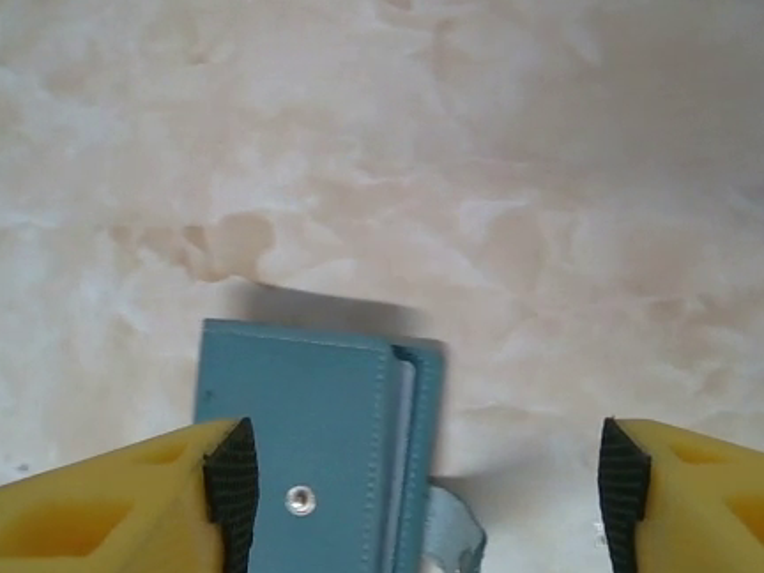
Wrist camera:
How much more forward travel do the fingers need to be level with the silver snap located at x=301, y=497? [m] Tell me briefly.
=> About 0.084 metres, forward only.
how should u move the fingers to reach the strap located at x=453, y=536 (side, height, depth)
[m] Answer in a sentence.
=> 0.009 metres to the right, 0.116 metres down and 0.077 metres forward to get there.
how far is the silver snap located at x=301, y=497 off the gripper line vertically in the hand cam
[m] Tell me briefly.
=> The silver snap located at x=301, y=497 is 0.107 metres down.
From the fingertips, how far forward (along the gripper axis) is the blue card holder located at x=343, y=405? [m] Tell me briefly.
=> Around 0.095 metres forward.
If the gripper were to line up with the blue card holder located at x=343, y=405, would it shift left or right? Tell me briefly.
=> From what I can see, left.
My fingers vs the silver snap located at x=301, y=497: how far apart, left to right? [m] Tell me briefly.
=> I'd say 0.039 metres to the left.
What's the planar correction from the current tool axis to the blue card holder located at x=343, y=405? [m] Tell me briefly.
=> Shift 0.025 metres to the left and 0.080 metres down.
